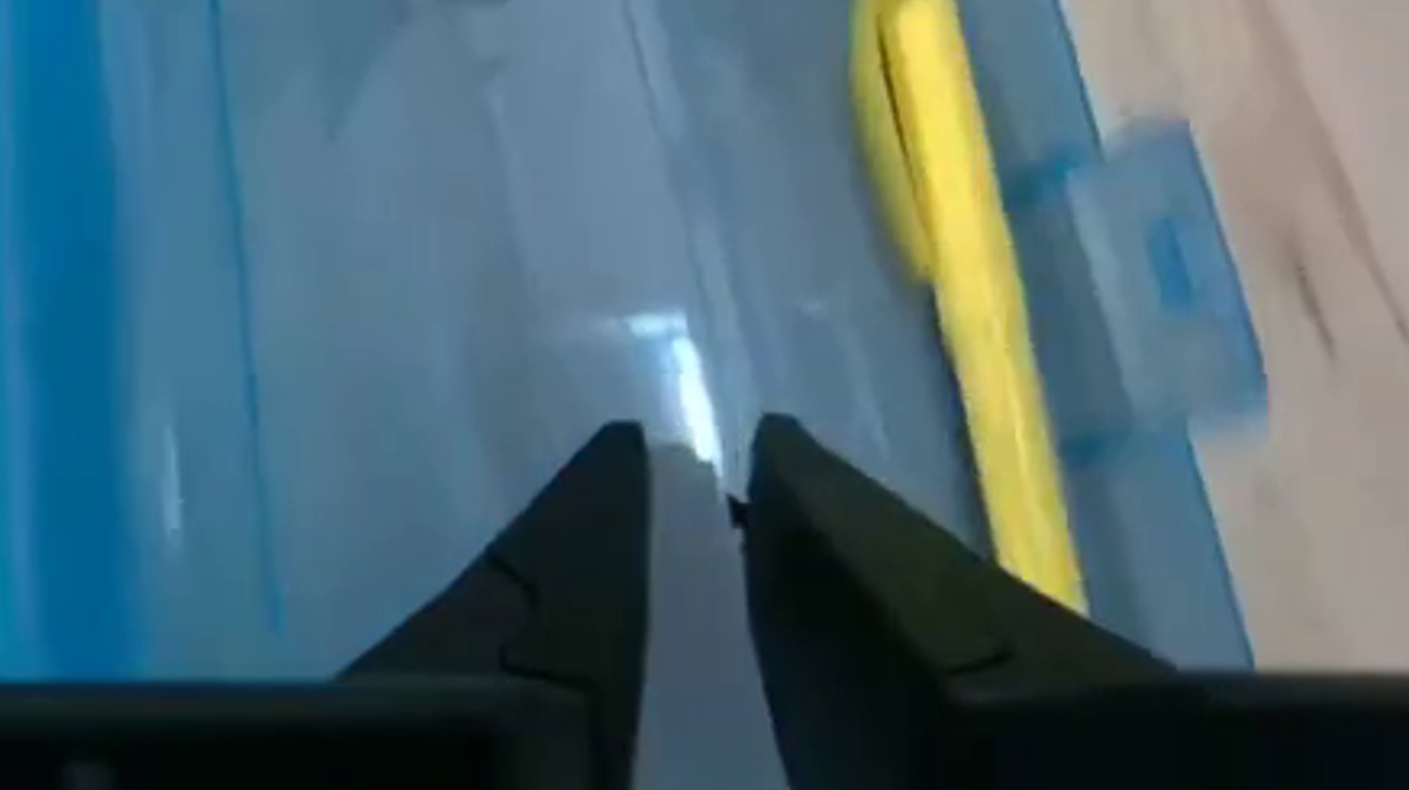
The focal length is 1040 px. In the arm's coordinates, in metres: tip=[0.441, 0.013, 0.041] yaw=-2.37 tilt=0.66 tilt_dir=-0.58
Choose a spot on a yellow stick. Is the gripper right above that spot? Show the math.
Yellow stick: at (946, 220)
Where the gripper would land: (705, 496)
Error right in the picture ≈ 0.032 m
Error up in the picture ≈ 0.033 m
Picture right, in the arm's axes = (cos(yaw), sin(yaw)) = (cos(-2.37), sin(-2.37)) = (-0.717, -0.697)
Picture up, in the arm's axes = (-sin(yaw), cos(yaw)) = (0.697, -0.717)
Move = error right × picture right + error up × picture up = 0.032 × (-0.717, -0.697) + 0.033 × (0.697, -0.717) = (0.000, -0.046) m
Target = tip + move = (0.441, 0.013) + (0.000, -0.046) = (0.441, -0.033) m
Length of the move = √(0.000² + (-0.046)²) = 0.046 m
Lined up (within 0.02 m)? 0.046 ≥ 0.02, so no
